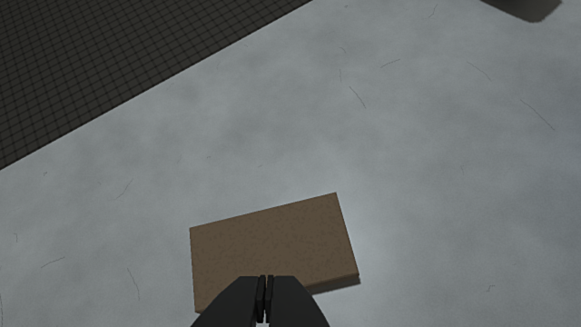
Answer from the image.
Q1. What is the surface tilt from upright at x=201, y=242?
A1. 90 deg

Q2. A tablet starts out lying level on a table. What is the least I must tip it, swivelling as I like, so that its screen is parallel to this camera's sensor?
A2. 29 deg

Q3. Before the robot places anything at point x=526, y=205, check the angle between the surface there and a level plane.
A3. 0 deg

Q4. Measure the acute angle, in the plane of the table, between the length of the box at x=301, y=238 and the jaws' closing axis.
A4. 11 deg

